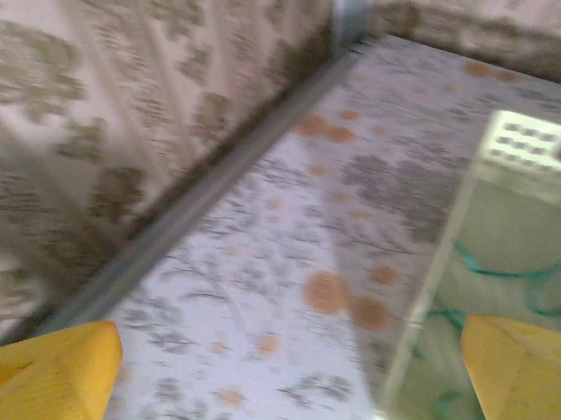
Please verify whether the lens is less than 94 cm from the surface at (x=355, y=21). yes
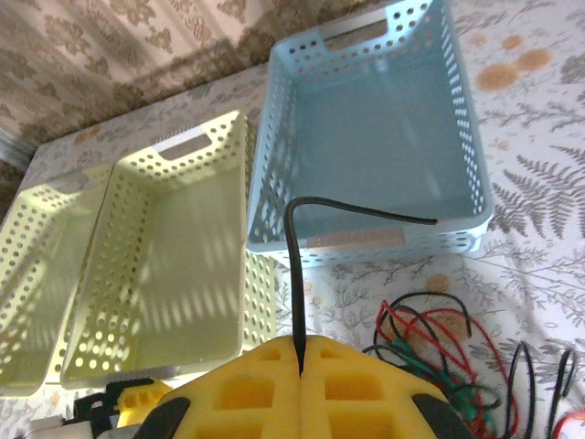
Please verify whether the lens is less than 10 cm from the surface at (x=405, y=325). no
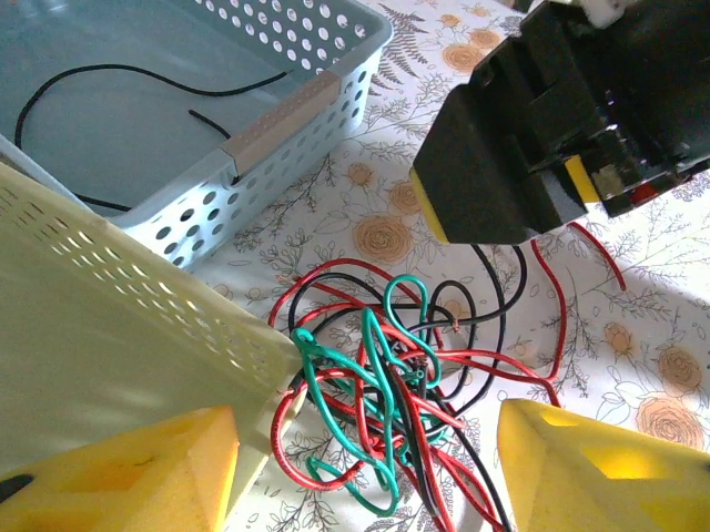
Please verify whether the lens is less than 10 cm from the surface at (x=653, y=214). no
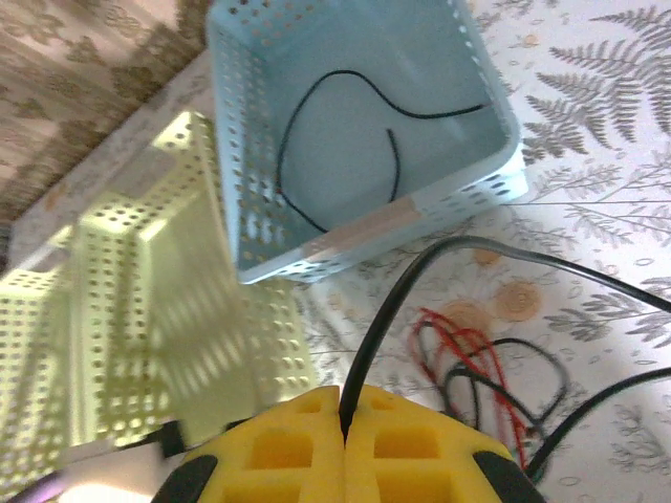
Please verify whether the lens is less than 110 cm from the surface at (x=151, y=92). yes
